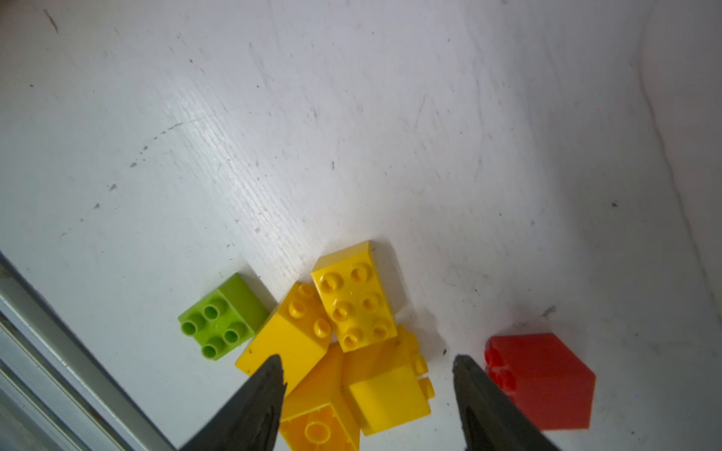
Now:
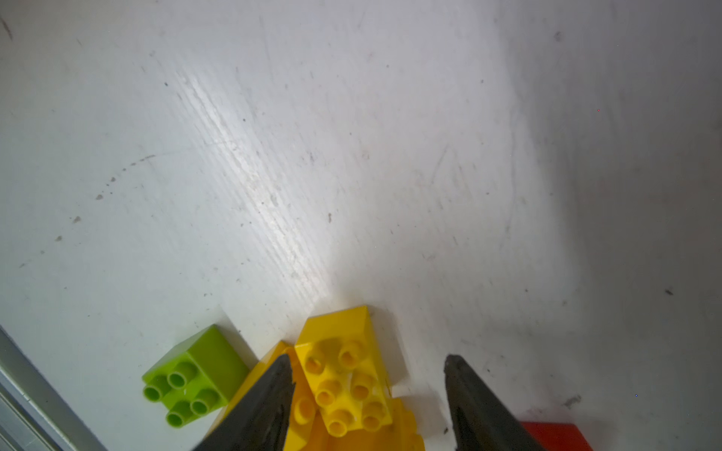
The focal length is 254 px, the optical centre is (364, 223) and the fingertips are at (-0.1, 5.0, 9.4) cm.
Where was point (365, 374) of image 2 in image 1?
[372, 292]
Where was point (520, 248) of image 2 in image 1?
[492, 178]
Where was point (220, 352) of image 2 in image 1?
[243, 297]
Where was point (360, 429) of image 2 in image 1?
[370, 344]
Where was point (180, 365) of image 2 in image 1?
[212, 301]
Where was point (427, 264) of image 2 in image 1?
[417, 199]
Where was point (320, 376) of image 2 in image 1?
[334, 296]
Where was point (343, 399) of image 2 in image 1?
[354, 318]
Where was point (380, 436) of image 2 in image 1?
[387, 349]
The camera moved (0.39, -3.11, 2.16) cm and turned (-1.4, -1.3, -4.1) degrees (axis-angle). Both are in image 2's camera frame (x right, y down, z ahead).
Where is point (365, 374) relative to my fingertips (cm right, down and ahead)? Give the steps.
Match in image 1: (372, 292)
Lens distortion: small
Corrected for the turn = (372, 292) rotated by (1.4, 1.3, 4.1) degrees = (373, 286)
Disparity in y = 286 - 374 = -88 px
Pixels from centre = 286 - 223 = 63 px
Depth = (focal length × move down - pixels from centre × move ahead) / disparity = (254 × (-3.11) - 63 × 2.16) / (-88) = (-789.94 - 136.08) / (-88) = -926.02 / (-88) = 10.5 cm
Right of the camera ≈ 0.0 cm
Down from the camera ≈ 5.9 cm
Offset = (right, down, depth) - fingertips = (0.0, 5.9, 10.5) - (-0.1, 5.0, 9.4) = (0.1, 0.9, 1.1) cm
Between the fingers? maybe
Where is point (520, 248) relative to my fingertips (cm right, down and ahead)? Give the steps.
Match in image 1: (492, 178)
Lens distortion: small
Corrected for the turn = (492, 178) rotated by (1.4, 1.3, 4.1) degrees = (503, 181)
Disparity in y = 181 - 248 = -67 px
Pixels from centre = 181 - 223 = -42 px
Depth = (focal length × move down - pixels from centre × move ahead) / disparity = (254 × (-3.11) - (-42) × 2.16) / (-67) = (-789.94 - (-90.72)) / (-67) = -699.22 / (-67) = 10.4 cm
Right of the camera = (x - centre x) × depth / focal length = (520 - 364) × 10.4 / 254 = 6.4 cm
Down from the camera = (y - centre y) × depth / focal length = (248 - 223) × 10.4 / 254 = 1.0 cm
Offset = (right, down, depth) - fingertips = (6.4, 1.0, 10.4) - (-0.1, 5.0, 9.4) = (6.5, -4.0, 1.0) cm
Between the fingers? no
